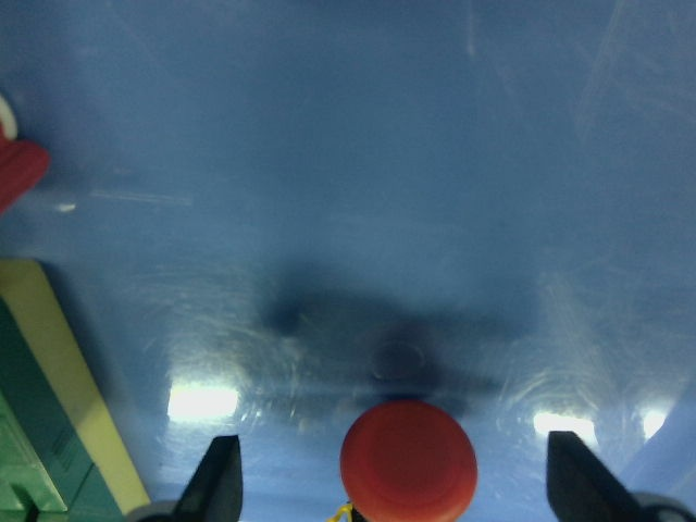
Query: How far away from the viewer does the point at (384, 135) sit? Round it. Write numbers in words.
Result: Eleven centimetres.
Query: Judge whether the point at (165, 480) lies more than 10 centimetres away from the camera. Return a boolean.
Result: True
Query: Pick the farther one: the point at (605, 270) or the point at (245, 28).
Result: The point at (605, 270).
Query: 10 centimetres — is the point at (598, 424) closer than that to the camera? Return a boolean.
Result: False
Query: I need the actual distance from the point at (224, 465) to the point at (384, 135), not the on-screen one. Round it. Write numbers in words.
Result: Nine centimetres.
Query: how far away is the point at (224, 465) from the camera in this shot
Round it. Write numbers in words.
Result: Thirteen centimetres.
